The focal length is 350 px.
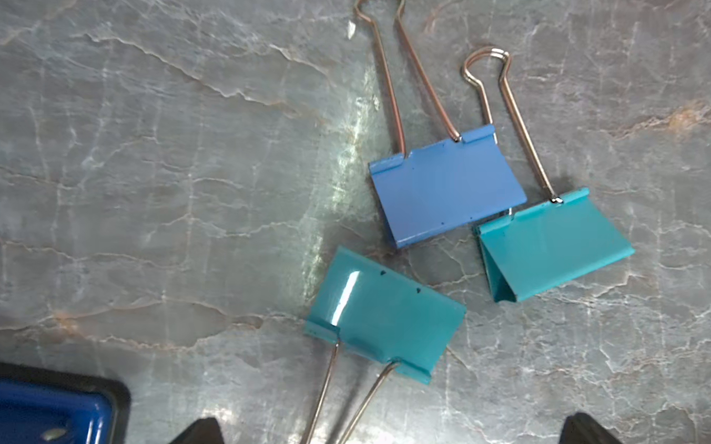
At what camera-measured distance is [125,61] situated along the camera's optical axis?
0.477 ft

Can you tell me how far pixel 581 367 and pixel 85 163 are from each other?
0.709ft

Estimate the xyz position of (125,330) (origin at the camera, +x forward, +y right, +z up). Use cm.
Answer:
(14.2, -8.5, -3.9)

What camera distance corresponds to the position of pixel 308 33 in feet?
0.482

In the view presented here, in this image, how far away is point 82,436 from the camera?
0.130m

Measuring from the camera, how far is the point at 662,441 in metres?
0.146

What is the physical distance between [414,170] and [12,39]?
0.503 ft

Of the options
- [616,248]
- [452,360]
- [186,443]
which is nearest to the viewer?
[186,443]

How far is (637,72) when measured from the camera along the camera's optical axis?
0.492 feet

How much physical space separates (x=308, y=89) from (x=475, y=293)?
0.105m

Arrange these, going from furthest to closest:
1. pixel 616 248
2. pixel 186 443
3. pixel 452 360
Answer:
pixel 452 360, pixel 616 248, pixel 186 443

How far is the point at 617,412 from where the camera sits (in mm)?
146

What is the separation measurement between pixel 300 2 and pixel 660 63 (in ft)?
0.533

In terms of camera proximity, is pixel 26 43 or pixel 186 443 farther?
pixel 26 43

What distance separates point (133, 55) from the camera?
5.72 inches

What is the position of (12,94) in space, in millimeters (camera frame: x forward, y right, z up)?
(144, -124, 43)

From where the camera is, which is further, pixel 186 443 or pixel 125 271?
pixel 125 271

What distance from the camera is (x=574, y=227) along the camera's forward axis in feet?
0.437

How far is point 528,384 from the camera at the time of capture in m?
0.145

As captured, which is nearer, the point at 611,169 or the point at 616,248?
the point at 616,248

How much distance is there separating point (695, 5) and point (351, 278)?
0.198 meters

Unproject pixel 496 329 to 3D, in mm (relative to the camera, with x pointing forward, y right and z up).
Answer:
(146, 61, -43)

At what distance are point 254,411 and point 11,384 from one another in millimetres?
80
